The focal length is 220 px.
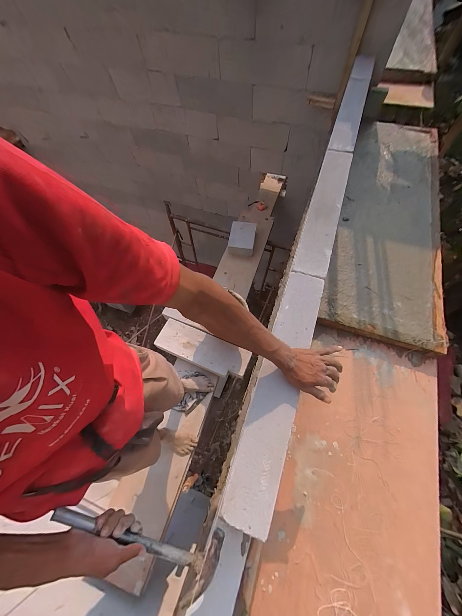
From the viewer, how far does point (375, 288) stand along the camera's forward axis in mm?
919

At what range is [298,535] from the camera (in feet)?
2.119

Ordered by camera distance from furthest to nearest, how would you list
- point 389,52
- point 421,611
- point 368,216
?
point 389,52 → point 368,216 → point 421,611

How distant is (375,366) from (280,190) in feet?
7.296

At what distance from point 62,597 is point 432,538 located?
1.438 m

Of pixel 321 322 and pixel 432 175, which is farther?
pixel 432 175

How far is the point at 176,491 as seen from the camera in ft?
3.773

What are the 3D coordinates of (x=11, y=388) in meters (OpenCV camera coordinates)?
(-0.194, 0.071, 0.198)

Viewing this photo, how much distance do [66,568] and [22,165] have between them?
1.803ft

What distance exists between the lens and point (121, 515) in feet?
1.379

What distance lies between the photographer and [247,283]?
5.929 feet

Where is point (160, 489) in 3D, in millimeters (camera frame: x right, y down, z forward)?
(-362, 930, 1146)

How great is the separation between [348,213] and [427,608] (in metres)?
1.356

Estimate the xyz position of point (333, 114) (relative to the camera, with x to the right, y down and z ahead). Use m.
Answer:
(0.835, -1.582, 1.834)

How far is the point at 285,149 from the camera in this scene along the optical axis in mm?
2143

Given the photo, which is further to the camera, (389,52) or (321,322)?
(389,52)

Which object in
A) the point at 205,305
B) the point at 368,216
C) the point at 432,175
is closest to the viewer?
the point at 205,305

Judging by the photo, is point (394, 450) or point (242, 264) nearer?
point (394, 450)

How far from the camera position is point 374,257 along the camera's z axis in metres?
0.990

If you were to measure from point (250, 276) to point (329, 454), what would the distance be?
1313mm

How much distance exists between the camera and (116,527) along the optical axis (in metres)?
0.398

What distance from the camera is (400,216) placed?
1120mm

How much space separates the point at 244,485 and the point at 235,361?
90.3cm
